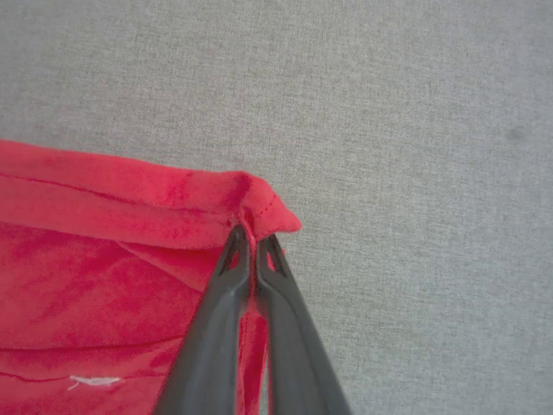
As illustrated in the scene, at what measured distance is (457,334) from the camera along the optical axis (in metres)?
0.169

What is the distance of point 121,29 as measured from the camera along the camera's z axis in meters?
0.160

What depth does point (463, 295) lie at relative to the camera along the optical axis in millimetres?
172

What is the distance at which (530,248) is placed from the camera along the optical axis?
182 mm

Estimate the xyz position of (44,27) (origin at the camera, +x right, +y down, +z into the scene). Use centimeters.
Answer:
(-14.2, -11.2, 15.3)

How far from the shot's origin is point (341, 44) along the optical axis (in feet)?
0.595

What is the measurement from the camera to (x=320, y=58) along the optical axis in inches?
6.97

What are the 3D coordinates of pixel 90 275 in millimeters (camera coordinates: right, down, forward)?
(-98, 36, 137)

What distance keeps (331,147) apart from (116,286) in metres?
0.141

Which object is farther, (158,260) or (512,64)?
(512,64)

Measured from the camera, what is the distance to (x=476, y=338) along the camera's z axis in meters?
0.171

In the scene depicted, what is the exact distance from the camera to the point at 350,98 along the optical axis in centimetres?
17.5

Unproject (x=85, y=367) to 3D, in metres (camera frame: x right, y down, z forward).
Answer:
(-0.095, 0.081, 0.130)

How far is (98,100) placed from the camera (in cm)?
15.1

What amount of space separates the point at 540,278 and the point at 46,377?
0.280 meters

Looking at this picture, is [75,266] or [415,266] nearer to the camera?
[75,266]

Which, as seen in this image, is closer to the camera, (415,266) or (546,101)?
(415,266)

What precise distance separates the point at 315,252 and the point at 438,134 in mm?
104

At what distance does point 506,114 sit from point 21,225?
0.960 feet

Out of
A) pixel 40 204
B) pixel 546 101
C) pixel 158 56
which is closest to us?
pixel 40 204

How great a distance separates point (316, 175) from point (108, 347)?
0.145m

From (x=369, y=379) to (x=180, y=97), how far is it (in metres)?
0.189

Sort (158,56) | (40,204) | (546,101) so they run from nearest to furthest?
1. (40,204)
2. (158,56)
3. (546,101)
